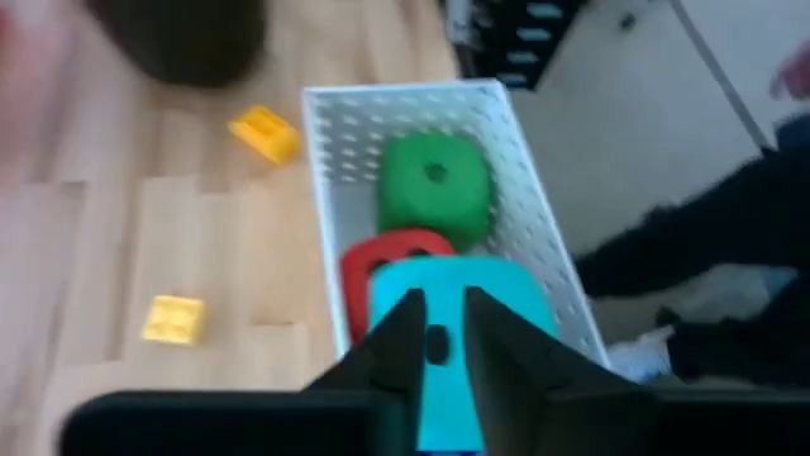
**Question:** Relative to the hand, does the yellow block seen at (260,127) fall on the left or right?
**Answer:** Left

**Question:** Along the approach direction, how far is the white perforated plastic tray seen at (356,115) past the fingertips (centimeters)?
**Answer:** 21.0 centimeters

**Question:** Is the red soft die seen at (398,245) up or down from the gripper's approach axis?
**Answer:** Down

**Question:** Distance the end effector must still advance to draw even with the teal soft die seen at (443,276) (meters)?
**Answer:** 0.064 meters

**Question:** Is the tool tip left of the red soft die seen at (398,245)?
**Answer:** No

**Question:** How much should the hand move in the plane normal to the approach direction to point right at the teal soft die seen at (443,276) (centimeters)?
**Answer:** 0.5 centimeters to the right, then 2.3 centimeters down

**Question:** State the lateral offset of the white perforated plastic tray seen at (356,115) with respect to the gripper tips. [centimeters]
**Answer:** 4.9 centimeters to the left

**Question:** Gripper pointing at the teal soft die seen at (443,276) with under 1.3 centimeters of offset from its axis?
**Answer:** No

